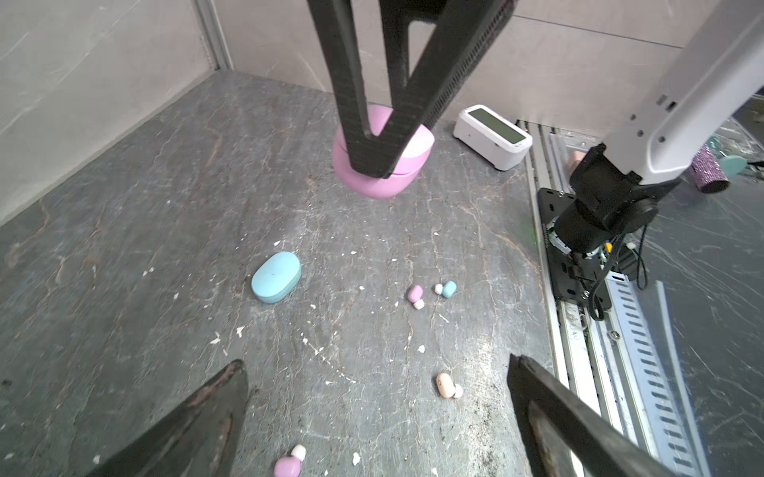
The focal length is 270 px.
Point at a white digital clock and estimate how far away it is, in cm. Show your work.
Position in the image: (492, 136)
Edges: (458, 116), (523, 158)
Apparent size = √((523 - 458)² + (158 - 116)²) = 77 px
Actual size ≈ 14.3 cm
Distance = focal length · actual size / apparent size = 270 · 14.3 / 77 = 50.1 cm
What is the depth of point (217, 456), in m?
0.075
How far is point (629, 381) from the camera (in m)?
0.299
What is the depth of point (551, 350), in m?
0.314
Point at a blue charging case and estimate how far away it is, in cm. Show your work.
Position in the image: (276, 277)
Edges: (264, 263), (290, 292)
Apparent size = √((290 - 264)² + (292 - 263)²) = 39 px
Actual size ≈ 4.5 cm
Distance = focal length · actual size / apparent size = 270 · 4.5 / 39 = 31.2 cm
